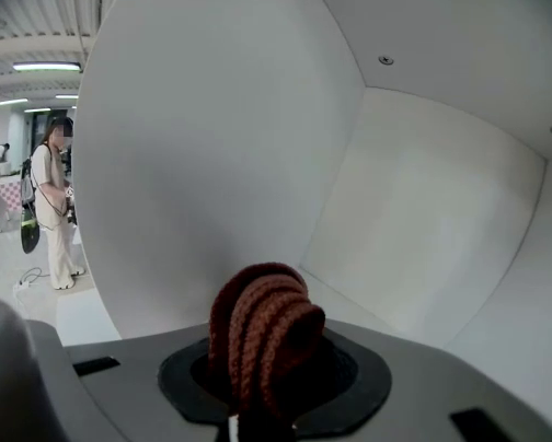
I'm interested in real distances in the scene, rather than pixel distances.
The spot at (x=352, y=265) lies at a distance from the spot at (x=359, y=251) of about 0.023 m.
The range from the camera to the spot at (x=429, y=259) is 0.151 m.
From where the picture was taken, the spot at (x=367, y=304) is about 0.201 m away.
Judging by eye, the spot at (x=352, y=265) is 0.212 m from the camera.
